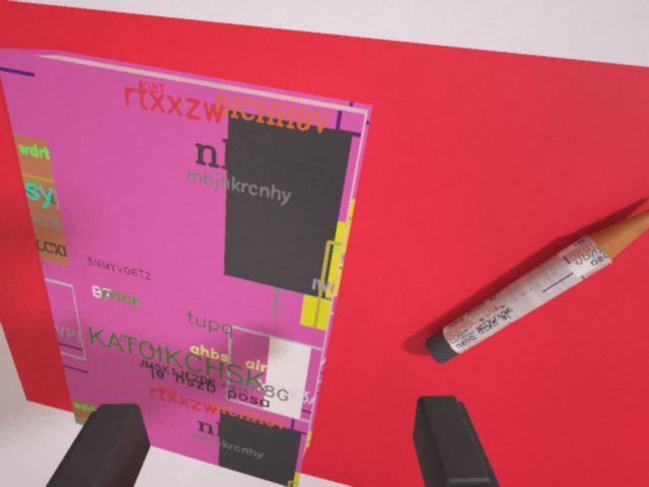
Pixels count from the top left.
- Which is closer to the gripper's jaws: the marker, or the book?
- the book
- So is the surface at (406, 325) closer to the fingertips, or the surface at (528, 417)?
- the surface at (406, 325)
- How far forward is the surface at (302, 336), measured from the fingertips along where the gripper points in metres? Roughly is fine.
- 0.07 meters
